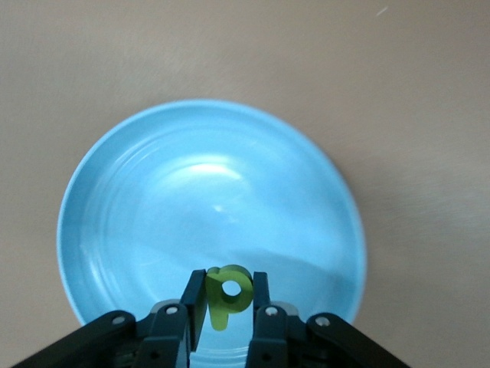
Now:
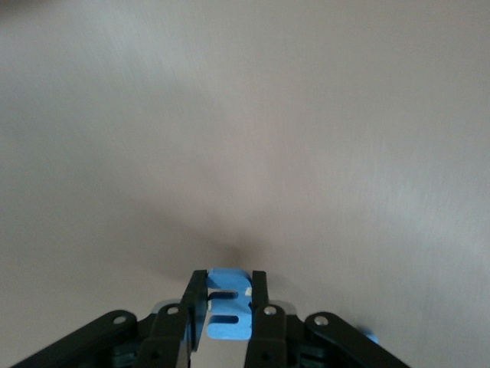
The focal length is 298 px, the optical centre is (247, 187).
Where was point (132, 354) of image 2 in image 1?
on the gripper
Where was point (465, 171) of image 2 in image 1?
out of view
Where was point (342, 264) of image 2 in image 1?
out of view
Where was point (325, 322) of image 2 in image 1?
on the gripper
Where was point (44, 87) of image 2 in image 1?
out of view
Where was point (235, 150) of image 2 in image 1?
out of view
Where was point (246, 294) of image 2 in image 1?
moved
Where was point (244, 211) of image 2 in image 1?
out of view
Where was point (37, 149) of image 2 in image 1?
out of view
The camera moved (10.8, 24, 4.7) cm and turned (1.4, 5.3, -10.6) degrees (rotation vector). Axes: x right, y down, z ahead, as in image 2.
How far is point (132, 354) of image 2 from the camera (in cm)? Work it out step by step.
Same point in image 1: it moves with the camera, so can't triangulate
Estimated depth ≈ 10.6 cm
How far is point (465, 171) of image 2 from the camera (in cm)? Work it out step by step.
Same point in image 1: out of view, so can't triangulate
Estimated depth ≈ 16.6 cm
